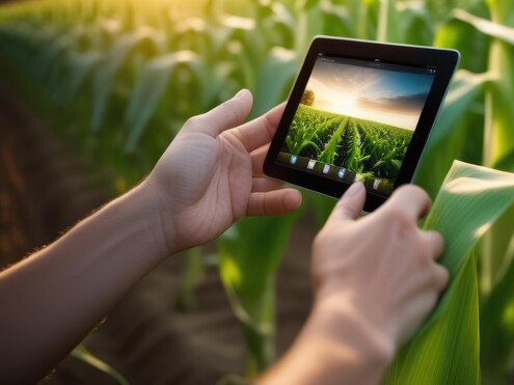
Q: Could a parallel gripper set to 3 inches close around the tablet at x=359, y=115?
A: nope
